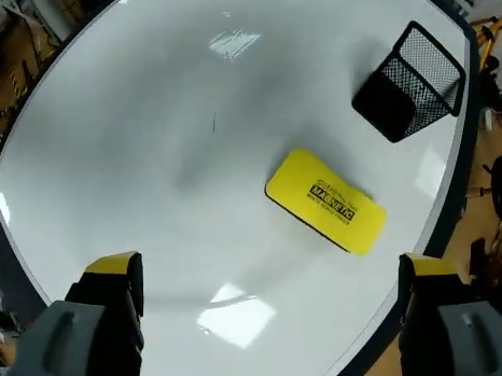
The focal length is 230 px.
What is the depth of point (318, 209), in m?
0.182
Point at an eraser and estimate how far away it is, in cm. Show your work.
Pixel: (326, 200)
Opposite edges: (310, 227), (344, 179)
Size in the image = sqrt((344 - 310)^2 + (227 - 179)^2) = 59 px
Actual size ≈ 5.0 cm
Distance from the camera = focal length * actual size / size in the image = 230 * 5.0 / 59 = 19.5 cm
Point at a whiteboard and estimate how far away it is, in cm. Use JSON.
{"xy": [137, 111], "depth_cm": 21.4}
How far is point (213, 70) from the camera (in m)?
0.232
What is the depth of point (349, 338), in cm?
17.9
